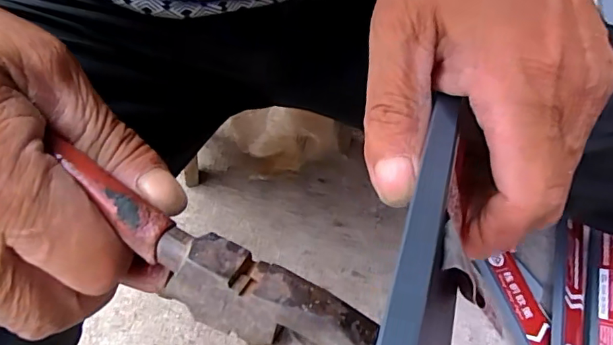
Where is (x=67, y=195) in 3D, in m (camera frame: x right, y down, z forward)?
(-0.071, 0.007, 0.144)

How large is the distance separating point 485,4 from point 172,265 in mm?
142

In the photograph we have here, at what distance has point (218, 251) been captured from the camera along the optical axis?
152mm

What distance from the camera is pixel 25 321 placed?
16.0 centimetres

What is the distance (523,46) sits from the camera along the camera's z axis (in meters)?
0.17

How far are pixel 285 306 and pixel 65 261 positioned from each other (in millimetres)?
68

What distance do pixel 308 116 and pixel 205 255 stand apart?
50.1 cm

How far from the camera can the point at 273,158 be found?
70.1cm

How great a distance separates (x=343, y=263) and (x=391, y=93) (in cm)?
48.7

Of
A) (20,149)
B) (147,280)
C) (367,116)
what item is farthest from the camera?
(367,116)

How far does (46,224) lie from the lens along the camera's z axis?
0.462 feet

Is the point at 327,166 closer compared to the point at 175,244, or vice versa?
the point at 175,244

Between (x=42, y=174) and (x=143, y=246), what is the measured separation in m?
0.04

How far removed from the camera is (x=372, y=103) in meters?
0.20

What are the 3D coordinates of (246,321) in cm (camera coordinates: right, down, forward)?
(-1.9, 4.7, 15.3)

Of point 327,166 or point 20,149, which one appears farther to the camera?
point 327,166

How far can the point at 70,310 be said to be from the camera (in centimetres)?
17.2

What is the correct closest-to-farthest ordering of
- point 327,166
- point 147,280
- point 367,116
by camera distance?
point 147,280, point 367,116, point 327,166

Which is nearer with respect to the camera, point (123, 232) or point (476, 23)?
point (123, 232)

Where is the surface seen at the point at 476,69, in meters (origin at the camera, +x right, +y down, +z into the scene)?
(0.061, -0.037, 0.180)

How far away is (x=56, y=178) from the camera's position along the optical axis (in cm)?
14.4

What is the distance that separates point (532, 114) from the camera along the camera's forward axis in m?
0.17
